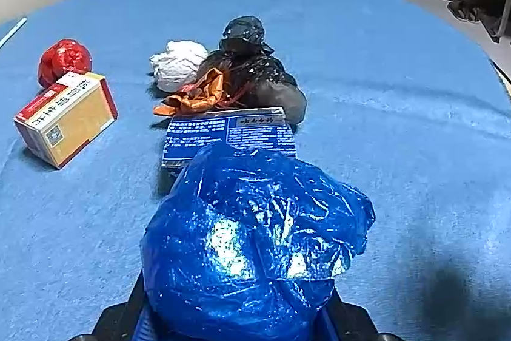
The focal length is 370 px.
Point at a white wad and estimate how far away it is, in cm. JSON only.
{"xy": [178, 63], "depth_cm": 33.6}
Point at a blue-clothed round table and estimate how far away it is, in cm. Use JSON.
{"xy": [383, 127], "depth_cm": 30.8}
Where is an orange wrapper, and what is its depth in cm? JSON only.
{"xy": [198, 93], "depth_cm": 28.3}
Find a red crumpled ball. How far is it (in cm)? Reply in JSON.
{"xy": [65, 60], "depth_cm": 33.1}
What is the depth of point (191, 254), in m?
0.089
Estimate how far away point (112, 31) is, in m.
0.486
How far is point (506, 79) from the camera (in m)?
0.363
